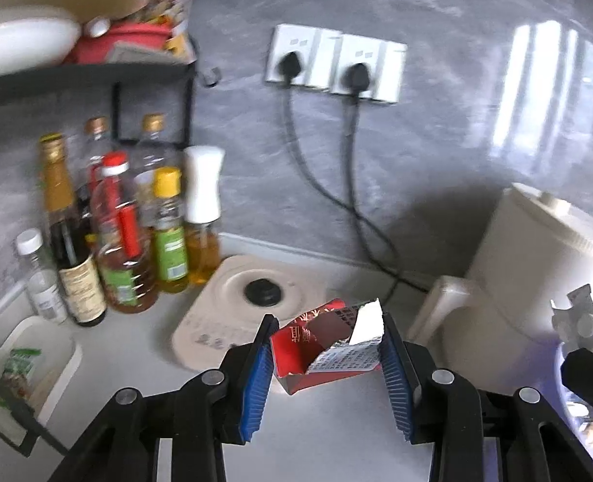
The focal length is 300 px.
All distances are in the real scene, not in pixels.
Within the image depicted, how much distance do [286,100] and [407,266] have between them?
0.317 metres

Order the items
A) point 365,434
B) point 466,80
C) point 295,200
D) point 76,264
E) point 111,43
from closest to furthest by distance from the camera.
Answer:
1. point 111,43
2. point 365,434
3. point 76,264
4. point 466,80
5. point 295,200

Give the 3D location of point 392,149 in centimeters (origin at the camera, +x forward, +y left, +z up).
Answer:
(38.6, -13.1, 12.8)

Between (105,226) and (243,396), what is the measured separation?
333mm

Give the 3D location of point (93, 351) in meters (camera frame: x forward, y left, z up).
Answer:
(0.302, 0.267, -0.139)

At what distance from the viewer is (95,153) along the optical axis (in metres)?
0.350

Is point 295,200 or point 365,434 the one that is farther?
point 295,200

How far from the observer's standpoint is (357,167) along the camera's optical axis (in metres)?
0.408

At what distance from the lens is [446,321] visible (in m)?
0.388

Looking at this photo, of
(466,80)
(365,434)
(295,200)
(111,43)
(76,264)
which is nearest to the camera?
(111,43)

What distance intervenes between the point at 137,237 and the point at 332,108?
11.99 inches

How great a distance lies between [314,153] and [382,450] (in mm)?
385

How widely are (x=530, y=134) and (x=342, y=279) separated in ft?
1.250

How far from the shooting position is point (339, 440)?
0.260m

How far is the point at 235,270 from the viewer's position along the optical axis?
0.455m

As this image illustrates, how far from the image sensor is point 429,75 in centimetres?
32.6

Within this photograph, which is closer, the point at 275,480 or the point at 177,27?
the point at 275,480

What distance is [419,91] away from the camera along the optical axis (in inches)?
13.39

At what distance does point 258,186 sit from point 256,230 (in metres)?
0.076

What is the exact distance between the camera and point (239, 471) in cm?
21.8

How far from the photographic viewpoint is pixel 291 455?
24.0 centimetres

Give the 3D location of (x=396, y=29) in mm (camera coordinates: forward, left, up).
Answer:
(306, -124, 281)

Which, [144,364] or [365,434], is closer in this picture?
[365,434]
